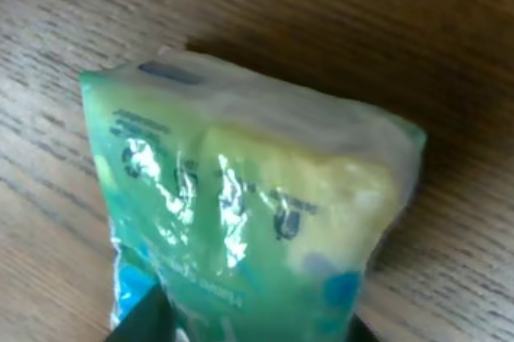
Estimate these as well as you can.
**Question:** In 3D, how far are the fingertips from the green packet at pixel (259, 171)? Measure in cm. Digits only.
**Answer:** 4.3

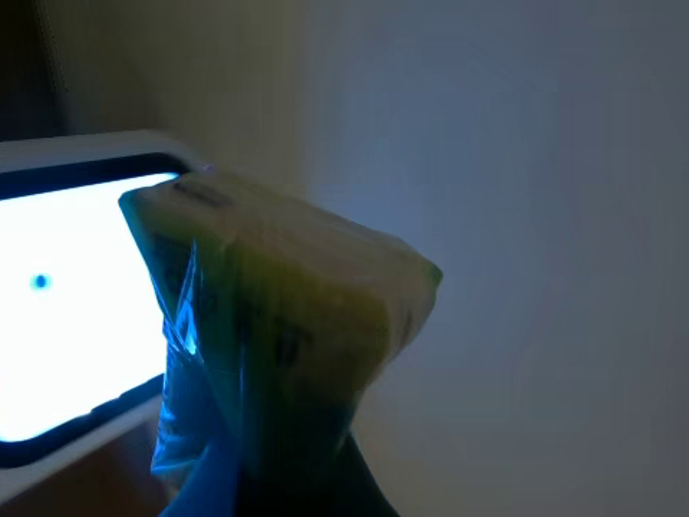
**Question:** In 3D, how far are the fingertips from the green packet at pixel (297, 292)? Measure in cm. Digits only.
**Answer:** 4.0

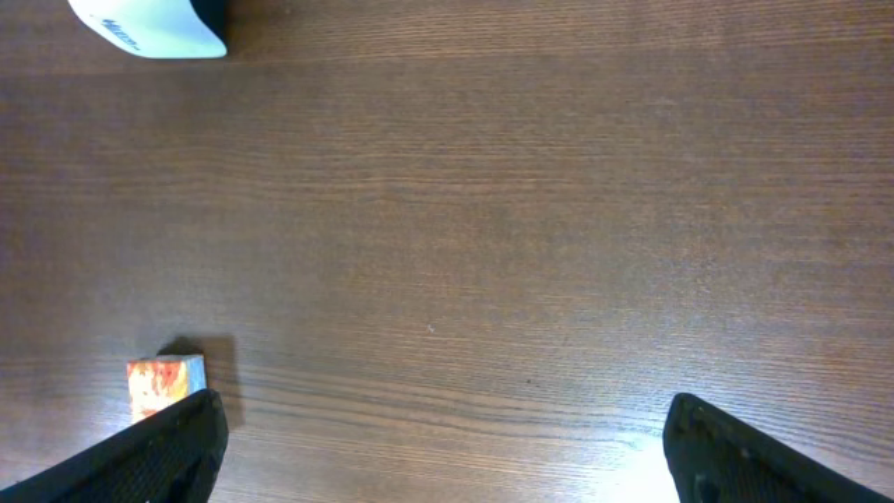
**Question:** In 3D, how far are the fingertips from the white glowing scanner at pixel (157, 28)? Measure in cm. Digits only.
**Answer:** 34.9

